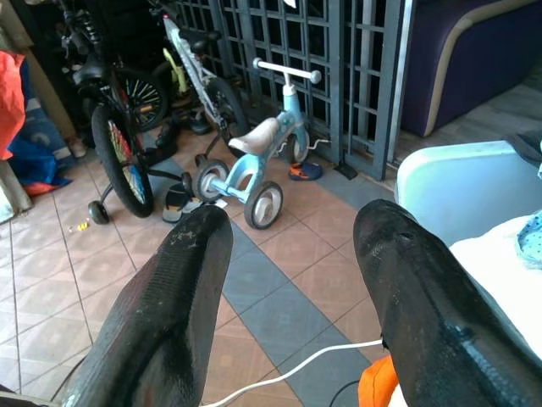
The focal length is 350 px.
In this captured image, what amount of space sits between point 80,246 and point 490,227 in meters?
1.305

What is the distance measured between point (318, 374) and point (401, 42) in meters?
1.012

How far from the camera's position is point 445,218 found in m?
0.422

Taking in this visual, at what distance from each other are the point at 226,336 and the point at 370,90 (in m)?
0.931

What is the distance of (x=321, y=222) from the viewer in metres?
1.214

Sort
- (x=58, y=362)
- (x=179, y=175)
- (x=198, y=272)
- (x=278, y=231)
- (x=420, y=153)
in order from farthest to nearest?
1. (x=179, y=175)
2. (x=278, y=231)
3. (x=58, y=362)
4. (x=420, y=153)
5. (x=198, y=272)

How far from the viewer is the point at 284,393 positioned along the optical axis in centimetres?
82.4

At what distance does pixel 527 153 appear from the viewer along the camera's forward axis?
1.189ft

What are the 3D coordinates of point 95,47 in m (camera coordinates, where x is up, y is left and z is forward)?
(0.648, 0.736, 1.413)

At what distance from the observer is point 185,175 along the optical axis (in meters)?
1.359

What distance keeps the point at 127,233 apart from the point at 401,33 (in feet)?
3.835

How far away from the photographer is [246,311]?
3.262 feet

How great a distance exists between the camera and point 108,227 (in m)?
1.332

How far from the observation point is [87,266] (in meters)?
1.194

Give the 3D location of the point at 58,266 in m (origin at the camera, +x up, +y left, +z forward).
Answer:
(-0.220, 0.758, 1.211)

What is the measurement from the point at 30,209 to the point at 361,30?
1.512 metres

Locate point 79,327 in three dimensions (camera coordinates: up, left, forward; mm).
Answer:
(-366, 576, 1017)

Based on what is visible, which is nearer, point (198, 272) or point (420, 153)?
point (198, 272)

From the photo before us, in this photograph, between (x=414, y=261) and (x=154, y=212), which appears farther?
(x=154, y=212)

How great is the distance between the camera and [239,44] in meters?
1.670

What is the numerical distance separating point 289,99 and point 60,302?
40.88 inches

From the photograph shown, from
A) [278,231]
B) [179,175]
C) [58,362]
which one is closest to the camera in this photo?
[58,362]

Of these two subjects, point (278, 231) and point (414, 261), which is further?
point (278, 231)
